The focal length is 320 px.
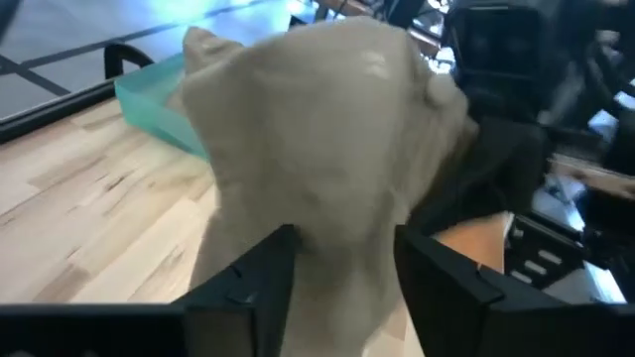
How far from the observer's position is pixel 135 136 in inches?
19.91

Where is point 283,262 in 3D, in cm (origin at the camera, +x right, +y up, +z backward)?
(-0.9, -2.0, -8.1)

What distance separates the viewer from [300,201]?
12.2 centimetres

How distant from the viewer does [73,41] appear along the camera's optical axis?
2013mm

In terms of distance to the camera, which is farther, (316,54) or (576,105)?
(576,105)

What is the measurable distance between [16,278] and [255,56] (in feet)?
1.219

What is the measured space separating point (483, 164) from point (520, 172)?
0.020 meters

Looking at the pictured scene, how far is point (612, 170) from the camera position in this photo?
0.491 feet

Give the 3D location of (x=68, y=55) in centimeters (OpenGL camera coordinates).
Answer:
(-150.4, 76.0, -190.5)

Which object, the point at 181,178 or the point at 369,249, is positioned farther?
the point at 181,178

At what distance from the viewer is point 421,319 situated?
0.085m

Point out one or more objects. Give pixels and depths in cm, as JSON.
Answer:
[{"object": "cloth", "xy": [327, 178], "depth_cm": 11.8}]

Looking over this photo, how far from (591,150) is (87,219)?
18.66 inches

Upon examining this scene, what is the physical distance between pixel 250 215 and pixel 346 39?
0.077 metres

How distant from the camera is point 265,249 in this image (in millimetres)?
83

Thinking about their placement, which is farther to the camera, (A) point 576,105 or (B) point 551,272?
(B) point 551,272

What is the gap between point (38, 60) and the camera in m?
1.770

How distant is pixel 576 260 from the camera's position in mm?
677
